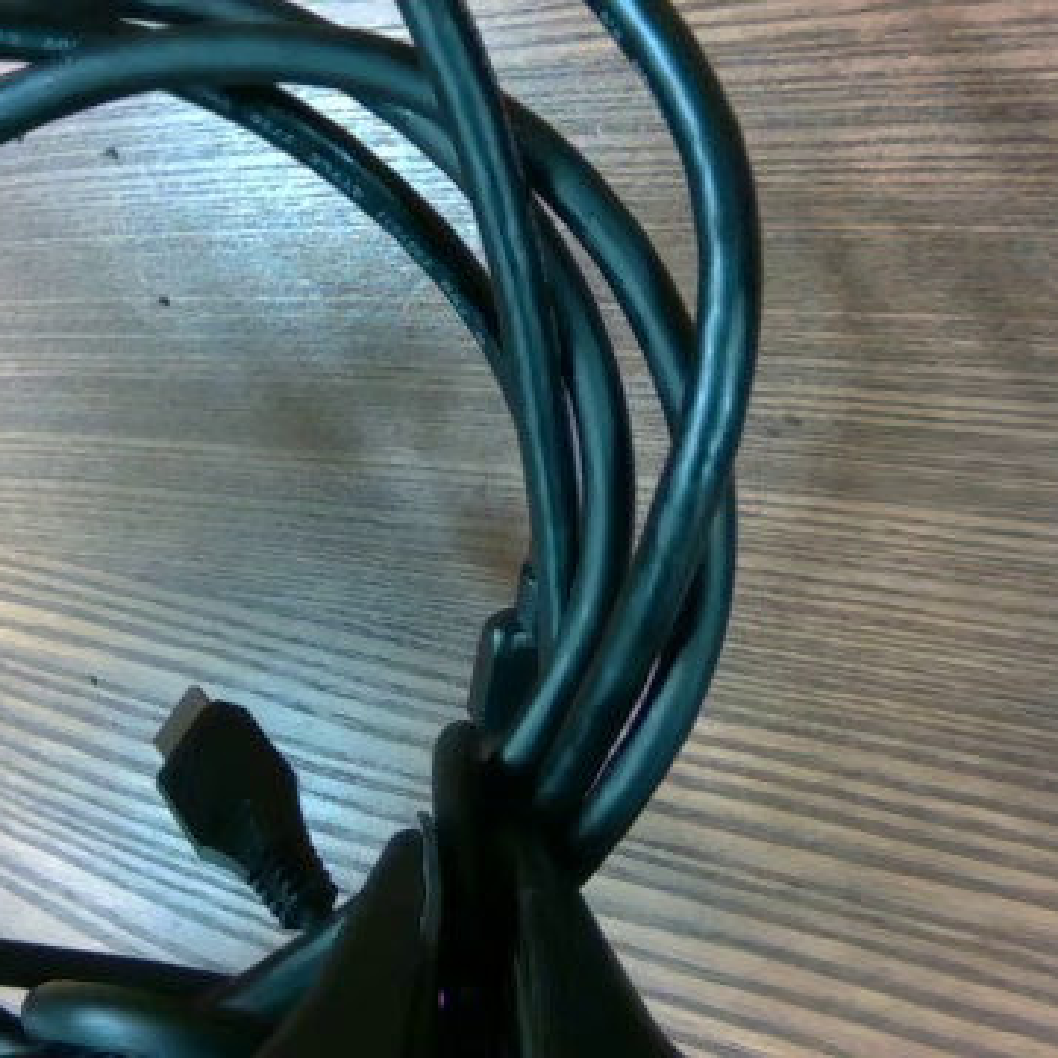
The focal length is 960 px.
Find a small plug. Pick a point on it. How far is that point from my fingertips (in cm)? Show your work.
Where the fingertips would meet: at (473, 876), depth ≈ 9.5 cm
Small plug: at (227, 780), depth ≈ 16.8 cm
Forward = object depth - fingertip depth = 16.8 - 9.5 = 7.3 cm
Right of the fingertips ≈ -4.3 cm
Down from the fingertips ≈ 1.0 cm
Total distance = √(forward² + right² + down²) = √(7.3² + (-4.3)² + 1.0²) = 8.5 cm
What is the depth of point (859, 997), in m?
0.187
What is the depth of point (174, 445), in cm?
23.6
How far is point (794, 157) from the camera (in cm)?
16.8
